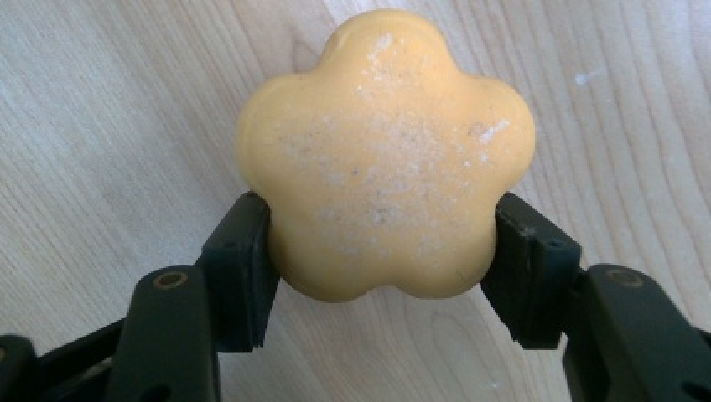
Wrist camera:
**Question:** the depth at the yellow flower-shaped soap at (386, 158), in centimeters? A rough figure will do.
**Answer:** I'd say 7 centimeters.

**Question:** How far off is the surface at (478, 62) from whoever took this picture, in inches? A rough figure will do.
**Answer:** 4 inches.

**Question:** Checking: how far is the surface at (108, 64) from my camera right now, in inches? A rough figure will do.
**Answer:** Close to 4 inches.

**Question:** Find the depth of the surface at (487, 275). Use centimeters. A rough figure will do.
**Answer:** Around 9 centimeters.

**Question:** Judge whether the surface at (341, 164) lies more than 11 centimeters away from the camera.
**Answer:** No.

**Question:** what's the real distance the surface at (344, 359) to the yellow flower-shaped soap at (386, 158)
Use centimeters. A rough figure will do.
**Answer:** My estimate is 8 centimeters.

